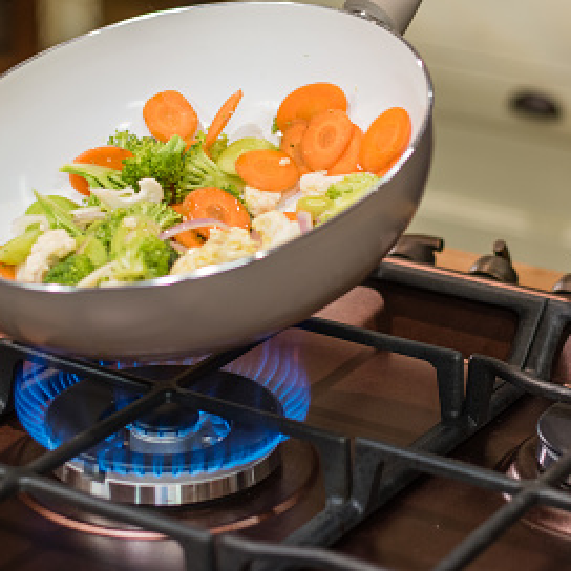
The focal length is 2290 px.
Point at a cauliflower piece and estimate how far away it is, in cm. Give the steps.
Pixel: (217, 250)
Edges: (171, 267), (252, 238)
Size in pixels = √((252 − 171)² + (267 − 238)²) = 86 px
Real size ≈ 3.6 cm
Distance = focal length × real size / size in pixels = 2290 × 3.6 / 86 = 95.9 cm
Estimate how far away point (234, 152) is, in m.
1.055
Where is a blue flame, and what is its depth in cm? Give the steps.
Pixel: (192, 437)
Edges: (24, 427), (307, 410)
Size in pixels = √((307 − 24)² + (427 − 410)²) = 284 px
Real size ≈ 12.3 cm
Distance = focal length × real size / size in pixels = 2290 × 12.3 / 284 = 99.2 cm
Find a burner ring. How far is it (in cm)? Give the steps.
Pixel: (164, 439)
Edges: (26, 425), (280, 441)
Size in pixels = √((280 − 26)² + (441 − 425)²) = 255 px
Real size ≈ 10.8 cm
Distance = focal length × real size / size in pixels = 2290 × 10.8 / 255 = 97.0 cm
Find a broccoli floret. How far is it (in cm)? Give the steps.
Pixel: (133, 223)
Edges: (89, 236), (177, 213)
Size in pixels = √((177 − 89)² + (236 − 213)²) = 91 px
Real size ≈ 3.9 cm
Distance = focal length × real size / size in pixels = 2290 × 3.9 / 91 = 98.1 cm
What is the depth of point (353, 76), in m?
1.078
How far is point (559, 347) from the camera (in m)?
1.100
